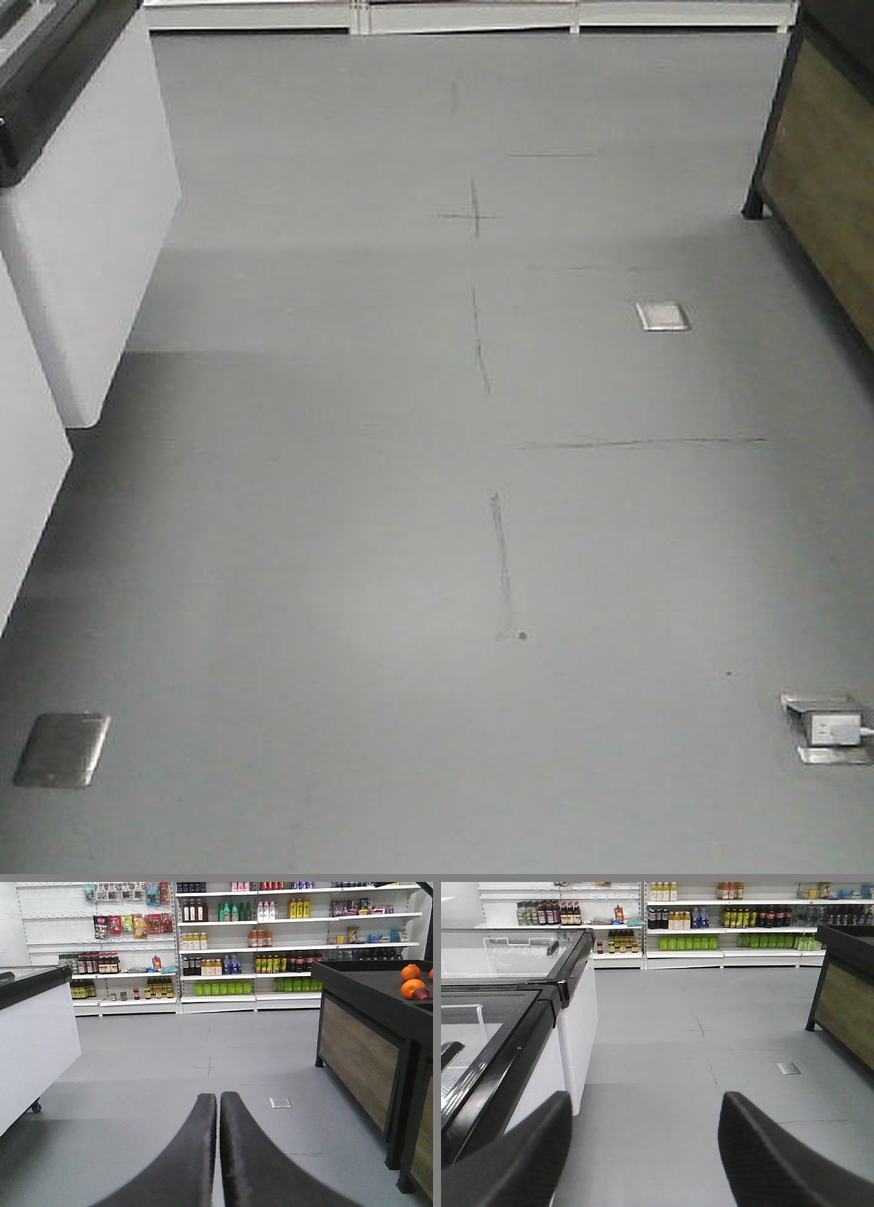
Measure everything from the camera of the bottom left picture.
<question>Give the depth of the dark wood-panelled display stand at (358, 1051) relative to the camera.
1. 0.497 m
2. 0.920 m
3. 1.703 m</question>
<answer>3. 1.703 m</answer>
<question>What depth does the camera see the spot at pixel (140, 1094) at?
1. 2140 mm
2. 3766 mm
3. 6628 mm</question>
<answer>1. 2140 mm</answer>
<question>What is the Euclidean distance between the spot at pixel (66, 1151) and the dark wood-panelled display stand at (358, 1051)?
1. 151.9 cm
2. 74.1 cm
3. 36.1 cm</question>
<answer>1. 151.9 cm</answer>
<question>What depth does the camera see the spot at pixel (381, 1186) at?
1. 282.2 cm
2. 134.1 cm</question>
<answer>2. 134.1 cm</answer>
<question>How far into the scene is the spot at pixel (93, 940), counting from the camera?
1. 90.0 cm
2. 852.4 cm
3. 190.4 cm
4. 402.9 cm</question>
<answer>4. 402.9 cm</answer>
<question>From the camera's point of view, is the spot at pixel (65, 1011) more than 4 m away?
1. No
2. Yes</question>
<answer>1. No</answer>
